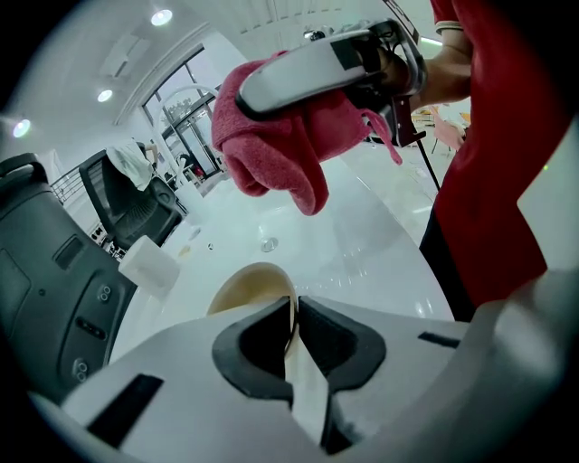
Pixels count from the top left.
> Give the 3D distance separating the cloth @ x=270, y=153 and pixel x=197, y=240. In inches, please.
roughly 12.2 in
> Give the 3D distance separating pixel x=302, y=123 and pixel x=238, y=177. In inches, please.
roughly 2.2 in
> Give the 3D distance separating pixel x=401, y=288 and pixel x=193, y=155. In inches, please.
roughly 216.4 in
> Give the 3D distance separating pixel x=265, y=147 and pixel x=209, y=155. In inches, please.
roughly 197.9 in
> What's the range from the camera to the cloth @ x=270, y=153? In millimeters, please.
roughly 76 mm
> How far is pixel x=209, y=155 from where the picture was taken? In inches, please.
roughly 145.3 in
